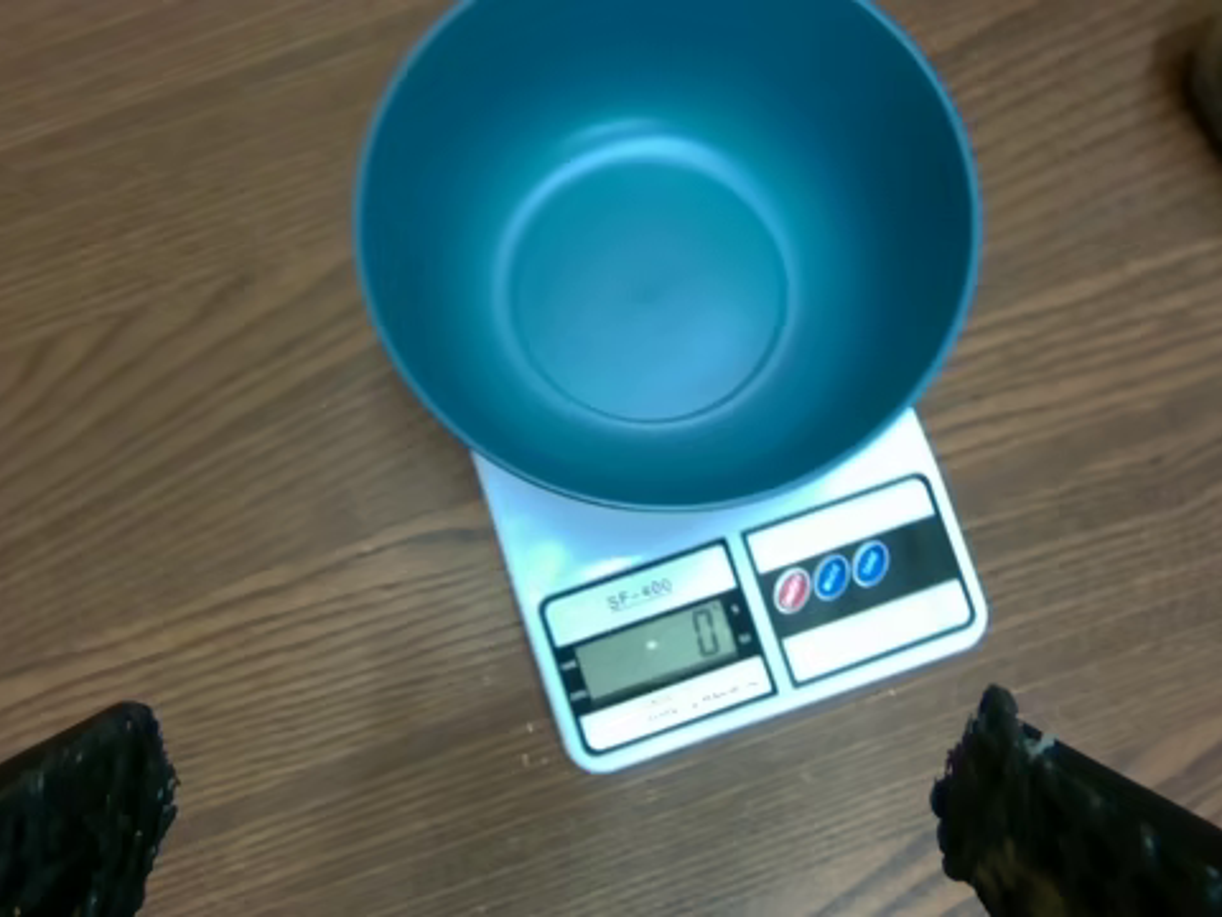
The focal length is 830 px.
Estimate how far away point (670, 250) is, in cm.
28.8
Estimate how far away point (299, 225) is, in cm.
33.6
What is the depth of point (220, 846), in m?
0.288
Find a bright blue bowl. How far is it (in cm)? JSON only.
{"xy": [668, 215], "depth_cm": 29.0}
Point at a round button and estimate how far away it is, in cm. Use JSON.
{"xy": [871, 559], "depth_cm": 28.5}
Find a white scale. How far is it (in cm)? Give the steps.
Pixel: (719, 615)
Opposite edges: (525, 620), (942, 487)
Size in pixels = sqrt((942 - 525)^2 + (620 - 487)^2) = 438 px
Actual size ≈ 15.2 cm
Distance = focal length * actual size / size in pixels = 830 * 15.2 / 438 = 28.8 cm
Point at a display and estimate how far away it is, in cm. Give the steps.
Pixel: (675, 645)
Opposite edges: (583, 675), (730, 626)
Size in pixels = sqrt((730 - 583)^2 + (675 - 626)^2) = 155 px
Actual size ≈ 5.3 cm
Distance = focal length * actual size / size in pixels = 830 * 5.3 / 155 = 28.4 cm
